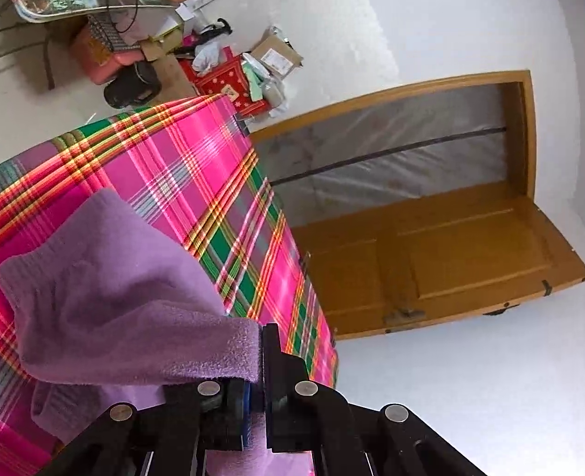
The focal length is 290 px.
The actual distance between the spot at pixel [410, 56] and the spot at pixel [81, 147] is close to 144.5 centimeters.
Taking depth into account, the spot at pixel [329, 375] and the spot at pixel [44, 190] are 72.4 centimeters apart.
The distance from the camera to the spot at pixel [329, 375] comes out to 68.2 centimeters.
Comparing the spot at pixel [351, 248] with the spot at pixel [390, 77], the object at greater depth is the spot at pixel [351, 248].
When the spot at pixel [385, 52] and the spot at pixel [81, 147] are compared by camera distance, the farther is the spot at pixel [385, 52].
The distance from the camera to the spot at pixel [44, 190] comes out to 14.5 centimeters.
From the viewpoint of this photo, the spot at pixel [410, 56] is 109.8 centimeters away.
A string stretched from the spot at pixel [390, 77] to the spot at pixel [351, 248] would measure 99.4 centimeters.
